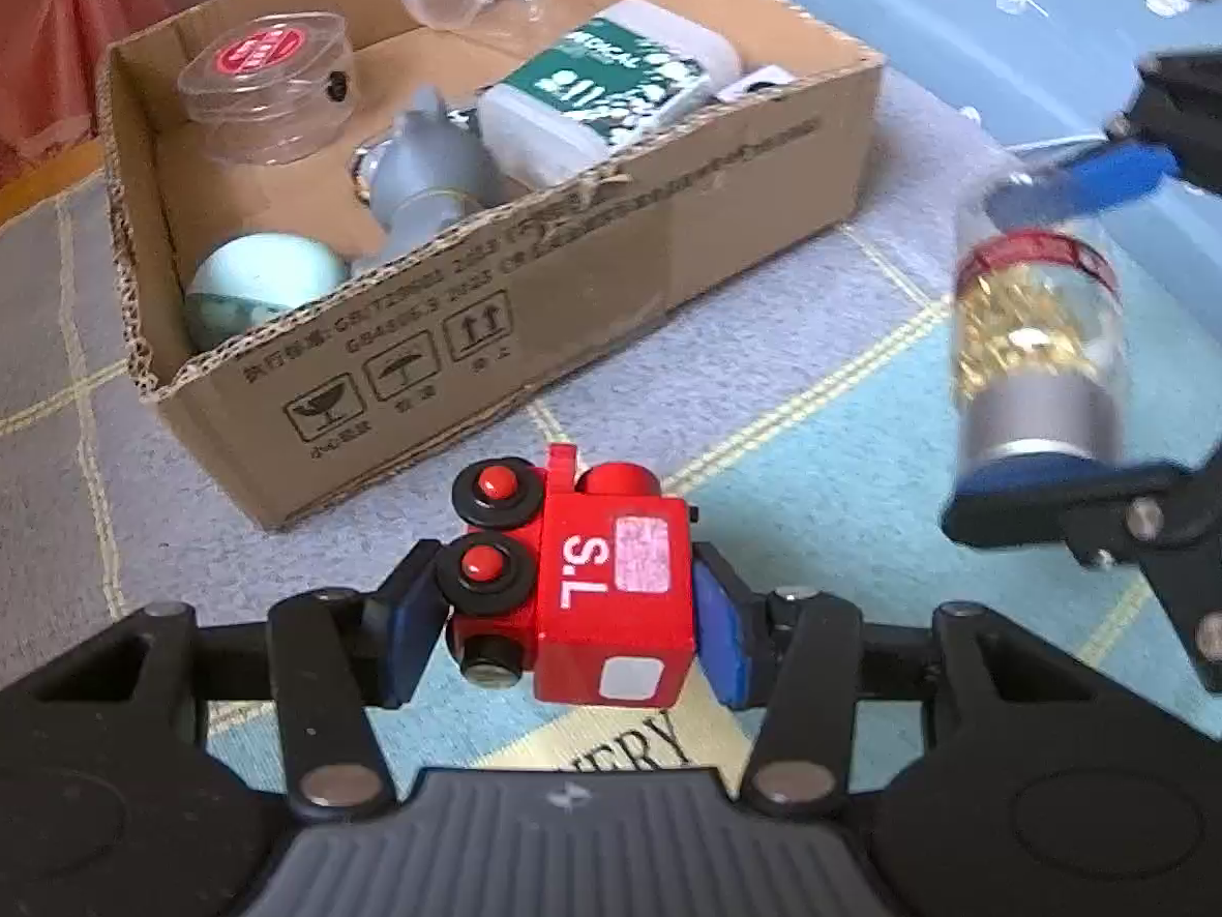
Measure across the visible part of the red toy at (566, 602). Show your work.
True size ≈ 5.0 cm
Opposite edges: (566, 444), (566, 702)
Size in pixels = 702 − 444 = 258 px
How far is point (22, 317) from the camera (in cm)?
28.3
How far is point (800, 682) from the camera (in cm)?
7.6
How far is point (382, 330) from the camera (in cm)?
19.0
